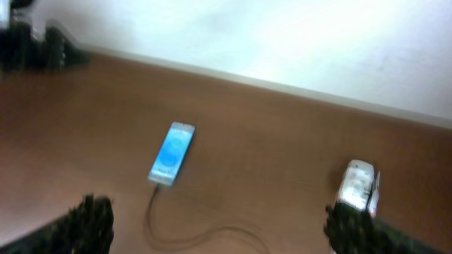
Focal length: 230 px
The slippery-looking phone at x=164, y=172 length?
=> Around 18.0 cm long.
